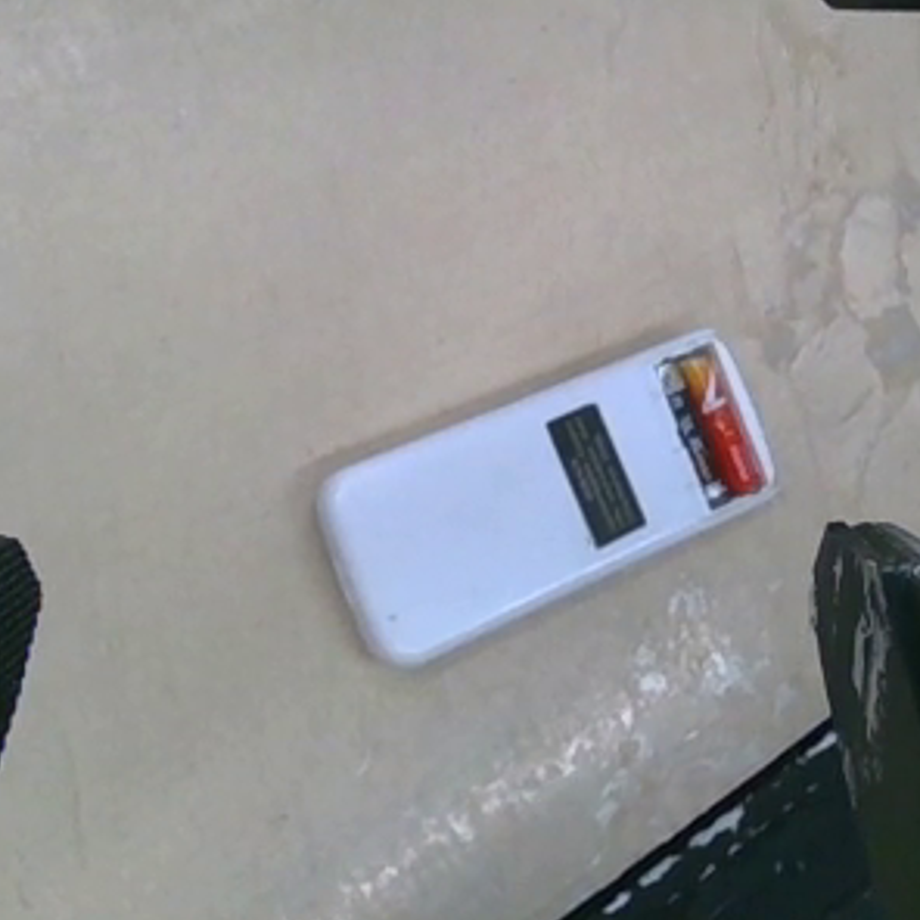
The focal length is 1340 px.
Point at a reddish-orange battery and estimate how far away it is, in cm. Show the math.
Location: (707, 380)
Endpoints: (695, 356), (748, 495)
Apparent size = sqrt((748 - 695)^2 + (495 - 356)^2) = 149 px
Actual size ≈ 4.3 cm
Depth = focal length * actual size / apparent size = 1340 * 4.3 / 149 = 38.7 cm
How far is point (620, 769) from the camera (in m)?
0.371
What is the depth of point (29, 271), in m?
0.337
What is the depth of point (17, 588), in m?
0.143
